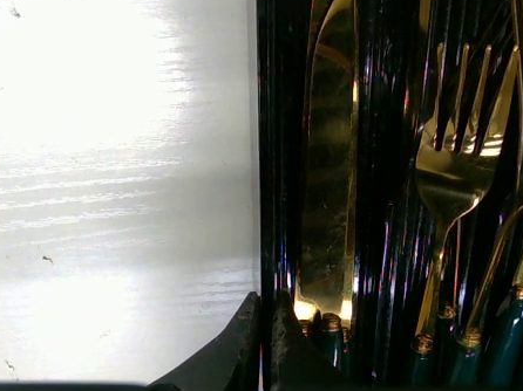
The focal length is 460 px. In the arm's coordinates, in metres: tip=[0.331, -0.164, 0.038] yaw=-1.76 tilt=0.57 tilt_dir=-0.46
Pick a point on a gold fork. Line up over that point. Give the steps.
Gold fork: at (455, 167)
Where the gripper would land: (262, 278)
Offset right in the picture ≈ 0.060 m
Offset up in the picture ≈ 0.042 m
Picture right, in the arm's axes = (cos(yaw), sin(yaw)) = (cos(-1.76), sin(-1.76)) = (-0.188, -0.982)
Picture up, in the arm's axes = (-sin(yaw), cos(yaw)) = (0.982, -0.188)
Move = offset right × picture right + offset up × picture up = 0.060 × (-0.188, -0.982) + 0.042 × (0.982, -0.188) = (0.030, -0.067) m
Target = tip + move = (0.331, -0.164) + (0.030, -0.067) = (0.361, -0.231) m
Length of the move = √(0.030² + (-0.067)²) = 0.073 m
Lined up before moving (within 0.02 m)? 0.073 ≥ 0.02, so no
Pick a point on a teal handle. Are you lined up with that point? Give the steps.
Teal handle: at (504, 344)
Where the gripper would land: (262, 278)
Offset right in the picture ≈ 0.086 m
Offset up in the picture ≈ -0.022 m
Picture right, in the arm's axes = (cos(yaw), sin(yaw)) = (cos(-1.76), sin(-1.76)) = (-0.188, -0.982)
Picture up, in the arm's axes = (-sin(yaw), cos(yaw)) = (0.982, -0.188)
Move = offset right × picture right + offset up × picture up = 0.086 × (-0.188, -0.982) + (-0.022) × (0.982, -0.188) = (-0.038, -0.080) m
Target = tip + move = (0.331, -0.164) + (-0.038, -0.080) = (0.293, -0.244) m
Length of the move = √((-0.038)² + (-0.080)²) = 0.089 m
Lined up (within 0.02 m)? 0.089 ≥ 0.02, so no
